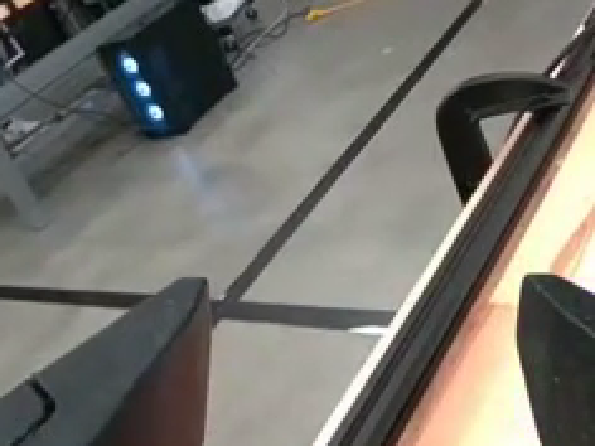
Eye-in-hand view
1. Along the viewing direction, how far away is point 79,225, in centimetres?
Around 334.8cm.
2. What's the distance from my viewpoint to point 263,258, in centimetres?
Roughly 247.0cm.
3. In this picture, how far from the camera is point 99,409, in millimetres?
That's 69mm.
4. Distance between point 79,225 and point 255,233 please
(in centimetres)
About 105.4cm apart.
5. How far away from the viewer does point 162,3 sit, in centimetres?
I'd say 376.9cm.
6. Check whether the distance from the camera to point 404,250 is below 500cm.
yes
